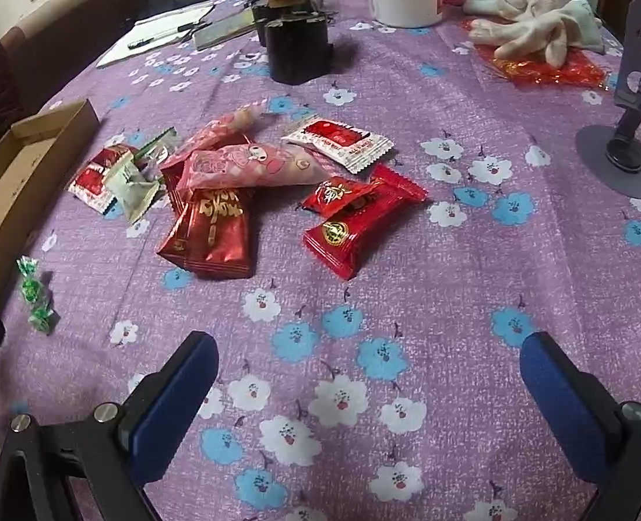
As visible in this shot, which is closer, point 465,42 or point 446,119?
point 446,119

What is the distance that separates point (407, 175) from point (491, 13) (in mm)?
299

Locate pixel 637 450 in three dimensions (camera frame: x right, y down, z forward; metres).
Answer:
(0.062, 0.042, 0.043)

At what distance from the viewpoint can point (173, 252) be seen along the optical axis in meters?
0.19

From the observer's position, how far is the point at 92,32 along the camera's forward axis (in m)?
1.12

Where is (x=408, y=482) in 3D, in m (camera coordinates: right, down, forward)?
(0.032, 0.092, 0.123)

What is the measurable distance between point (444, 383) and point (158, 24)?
0.73m

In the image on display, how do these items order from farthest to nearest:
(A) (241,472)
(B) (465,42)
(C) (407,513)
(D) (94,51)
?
(D) (94,51) → (B) (465,42) → (A) (241,472) → (C) (407,513)

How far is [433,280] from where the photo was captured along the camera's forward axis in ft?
0.57

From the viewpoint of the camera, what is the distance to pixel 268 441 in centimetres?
14.4

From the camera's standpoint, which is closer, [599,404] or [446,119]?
[599,404]

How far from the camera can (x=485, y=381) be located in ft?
0.46

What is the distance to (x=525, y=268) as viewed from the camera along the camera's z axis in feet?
0.54

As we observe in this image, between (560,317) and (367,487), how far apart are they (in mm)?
120

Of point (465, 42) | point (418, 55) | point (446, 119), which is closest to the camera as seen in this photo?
point (446, 119)

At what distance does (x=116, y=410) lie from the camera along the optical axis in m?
0.07

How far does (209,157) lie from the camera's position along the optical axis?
200 mm

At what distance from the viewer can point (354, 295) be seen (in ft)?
0.58

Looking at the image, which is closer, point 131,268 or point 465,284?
point 465,284

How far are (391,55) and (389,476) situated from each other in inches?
12.20

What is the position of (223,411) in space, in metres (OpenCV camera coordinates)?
(-0.047, 0.072, 0.155)

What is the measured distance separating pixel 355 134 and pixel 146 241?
15.9 cm

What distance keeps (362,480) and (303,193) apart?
0.16 meters
